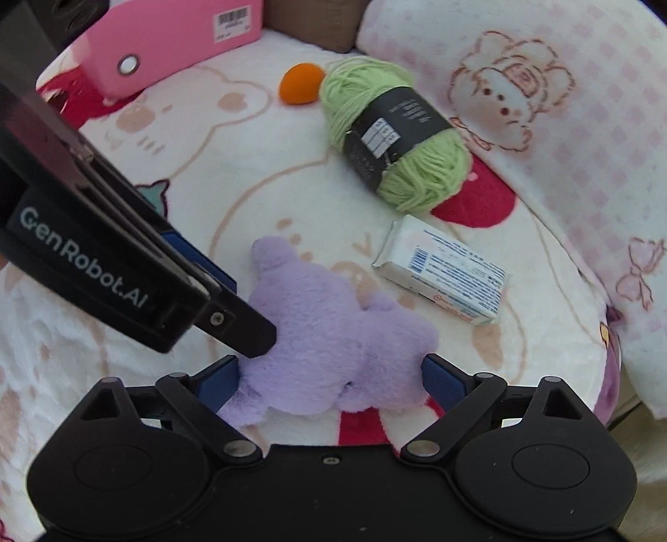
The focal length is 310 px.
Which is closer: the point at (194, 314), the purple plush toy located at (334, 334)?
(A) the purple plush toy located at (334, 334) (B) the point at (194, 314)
B
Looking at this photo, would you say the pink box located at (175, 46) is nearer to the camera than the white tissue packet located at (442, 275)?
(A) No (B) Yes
A
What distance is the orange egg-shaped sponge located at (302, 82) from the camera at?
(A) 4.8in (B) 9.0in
B
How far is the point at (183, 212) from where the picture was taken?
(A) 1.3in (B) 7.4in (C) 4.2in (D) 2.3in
B
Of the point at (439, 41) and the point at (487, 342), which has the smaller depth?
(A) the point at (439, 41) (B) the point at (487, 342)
B
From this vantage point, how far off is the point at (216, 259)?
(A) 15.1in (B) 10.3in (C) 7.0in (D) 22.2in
C
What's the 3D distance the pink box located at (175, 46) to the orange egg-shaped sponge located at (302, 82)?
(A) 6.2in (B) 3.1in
A
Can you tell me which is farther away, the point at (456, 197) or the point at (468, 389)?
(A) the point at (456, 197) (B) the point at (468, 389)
A
